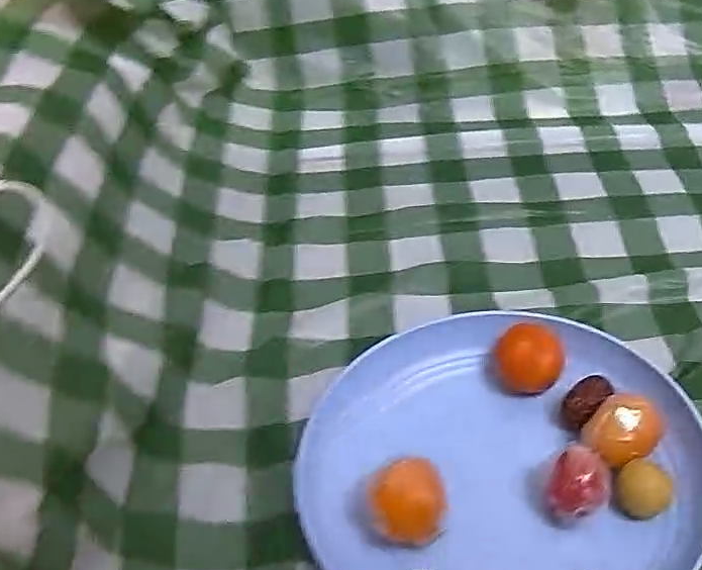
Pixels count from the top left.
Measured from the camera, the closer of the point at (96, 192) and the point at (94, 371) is the point at (94, 371).
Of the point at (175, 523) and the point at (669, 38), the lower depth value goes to the point at (175, 523).
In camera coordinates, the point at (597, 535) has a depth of 31.7 centimetres.
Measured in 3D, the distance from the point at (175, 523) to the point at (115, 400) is 6.4 centimetres.
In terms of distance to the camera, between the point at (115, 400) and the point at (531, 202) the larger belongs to the point at (531, 202).
